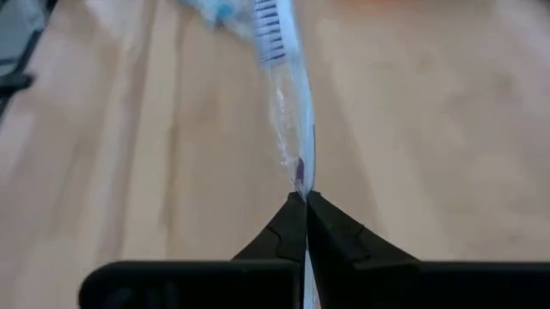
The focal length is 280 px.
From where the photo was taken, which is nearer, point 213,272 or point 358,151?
point 213,272

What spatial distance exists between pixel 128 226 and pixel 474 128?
1.146ft

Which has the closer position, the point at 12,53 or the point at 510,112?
the point at 510,112

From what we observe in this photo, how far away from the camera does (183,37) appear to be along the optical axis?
39.4 centimetres

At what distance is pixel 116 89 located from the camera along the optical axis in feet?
1.16

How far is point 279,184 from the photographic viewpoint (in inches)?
10.43

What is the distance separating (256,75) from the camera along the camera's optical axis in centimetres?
34.1

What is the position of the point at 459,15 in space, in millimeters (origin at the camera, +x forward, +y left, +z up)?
(363, -242, 186)

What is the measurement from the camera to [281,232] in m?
0.07

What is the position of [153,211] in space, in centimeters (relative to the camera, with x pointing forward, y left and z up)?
(26.2, 11.7, -5.3)

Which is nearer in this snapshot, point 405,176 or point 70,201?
point 405,176

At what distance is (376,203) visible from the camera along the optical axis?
0.25 metres

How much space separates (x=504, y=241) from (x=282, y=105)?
235 mm

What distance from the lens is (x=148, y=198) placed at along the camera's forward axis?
0.884 feet

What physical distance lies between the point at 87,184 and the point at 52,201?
0.04 m

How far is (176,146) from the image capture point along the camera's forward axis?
299 mm

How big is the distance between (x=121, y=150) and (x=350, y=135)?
0.25 meters

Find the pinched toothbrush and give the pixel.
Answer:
(288, 102)
